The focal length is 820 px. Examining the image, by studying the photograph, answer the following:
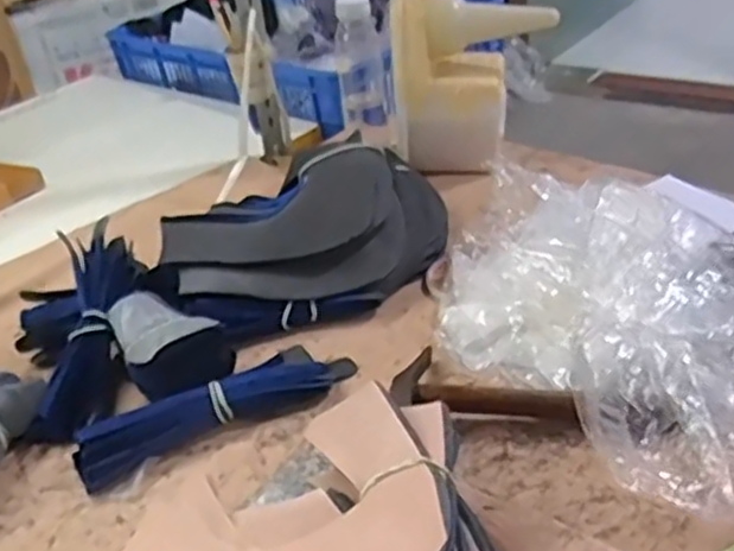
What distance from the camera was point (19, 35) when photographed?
6.994ft

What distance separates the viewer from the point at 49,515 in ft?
1.99

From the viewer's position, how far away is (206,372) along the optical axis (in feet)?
2.23

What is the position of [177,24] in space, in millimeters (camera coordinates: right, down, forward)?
(-330, -437, 1436)

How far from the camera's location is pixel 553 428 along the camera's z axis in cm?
60.9

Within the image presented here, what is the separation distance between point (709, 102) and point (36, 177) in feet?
7.43

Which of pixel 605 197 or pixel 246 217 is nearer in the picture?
pixel 605 197

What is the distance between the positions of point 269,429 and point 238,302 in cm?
13.7

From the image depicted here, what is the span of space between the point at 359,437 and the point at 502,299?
24.9 cm

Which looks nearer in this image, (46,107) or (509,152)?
(509,152)

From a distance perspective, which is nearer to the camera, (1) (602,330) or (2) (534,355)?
(1) (602,330)

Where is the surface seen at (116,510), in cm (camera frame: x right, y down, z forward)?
(-18.0, 16.9, 60.5)

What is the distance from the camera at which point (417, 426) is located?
53.1cm

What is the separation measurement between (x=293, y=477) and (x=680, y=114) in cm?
249.3

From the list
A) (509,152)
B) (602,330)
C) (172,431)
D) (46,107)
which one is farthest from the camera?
(46,107)

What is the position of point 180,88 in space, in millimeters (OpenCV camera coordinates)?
(-301, -303, 1338)

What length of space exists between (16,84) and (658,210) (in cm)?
192.4

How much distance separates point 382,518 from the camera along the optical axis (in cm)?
46.1

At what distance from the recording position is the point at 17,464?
652mm

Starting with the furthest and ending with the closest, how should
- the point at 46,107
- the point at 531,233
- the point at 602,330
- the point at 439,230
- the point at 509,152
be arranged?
1. the point at 46,107
2. the point at 509,152
3. the point at 439,230
4. the point at 531,233
5. the point at 602,330

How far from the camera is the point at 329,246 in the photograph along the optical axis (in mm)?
753

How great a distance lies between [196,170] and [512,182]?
44.8 cm

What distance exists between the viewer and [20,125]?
4.255 ft
